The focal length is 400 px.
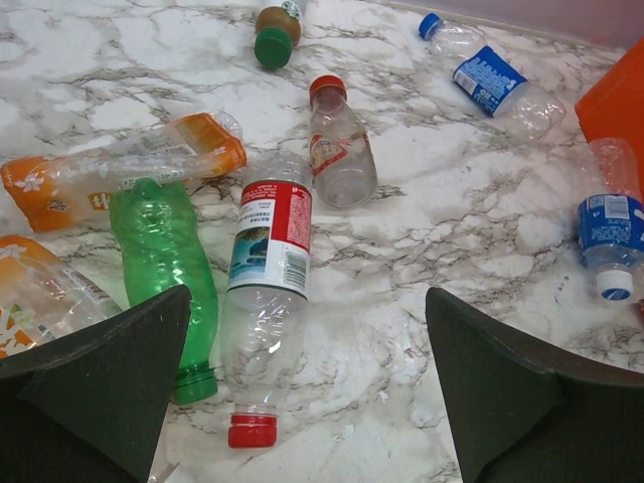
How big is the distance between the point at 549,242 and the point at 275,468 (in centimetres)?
38.5

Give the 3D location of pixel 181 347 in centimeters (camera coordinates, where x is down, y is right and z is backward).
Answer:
(3.6, -5.2, -14.1)

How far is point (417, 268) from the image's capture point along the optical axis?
39.2cm

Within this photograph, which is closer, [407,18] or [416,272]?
[416,272]

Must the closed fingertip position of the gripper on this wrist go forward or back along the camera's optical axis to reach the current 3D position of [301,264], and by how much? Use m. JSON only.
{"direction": "forward", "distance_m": 0.149}

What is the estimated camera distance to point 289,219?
0.991 feet

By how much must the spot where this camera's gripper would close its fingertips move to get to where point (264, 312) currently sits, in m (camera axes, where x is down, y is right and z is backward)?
(0.027, -0.036, -0.125)

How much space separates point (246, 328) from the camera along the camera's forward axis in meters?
0.269

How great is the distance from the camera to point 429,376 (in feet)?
1.139

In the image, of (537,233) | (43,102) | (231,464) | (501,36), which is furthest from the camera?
(501,36)

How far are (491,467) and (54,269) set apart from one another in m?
0.259

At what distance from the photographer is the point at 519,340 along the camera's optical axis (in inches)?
3.67

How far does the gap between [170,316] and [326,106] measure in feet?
1.054

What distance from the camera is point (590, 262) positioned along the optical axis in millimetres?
434

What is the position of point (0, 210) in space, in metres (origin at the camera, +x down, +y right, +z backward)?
(-0.024, -0.222, -0.266)

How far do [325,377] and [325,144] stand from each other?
0.671 ft

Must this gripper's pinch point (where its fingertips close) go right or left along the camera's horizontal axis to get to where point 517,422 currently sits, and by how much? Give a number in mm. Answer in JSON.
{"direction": "right", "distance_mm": 46}

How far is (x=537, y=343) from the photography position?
0.092 m

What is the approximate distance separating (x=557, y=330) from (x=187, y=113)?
441 millimetres

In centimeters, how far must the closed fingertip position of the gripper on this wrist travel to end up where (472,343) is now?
6.5

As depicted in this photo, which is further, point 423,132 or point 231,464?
point 423,132

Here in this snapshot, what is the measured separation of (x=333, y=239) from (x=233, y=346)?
0.151m

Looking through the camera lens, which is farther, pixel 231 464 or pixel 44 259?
pixel 231 464

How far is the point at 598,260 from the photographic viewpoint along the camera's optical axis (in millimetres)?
425

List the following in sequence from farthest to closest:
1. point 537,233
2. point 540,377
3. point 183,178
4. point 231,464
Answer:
point 537,233 → point 183,178 → point 231,464 → point 540,377

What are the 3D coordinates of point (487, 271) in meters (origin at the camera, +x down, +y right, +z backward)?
(0.026, 0.171, -0.415)

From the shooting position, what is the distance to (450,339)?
0.121m
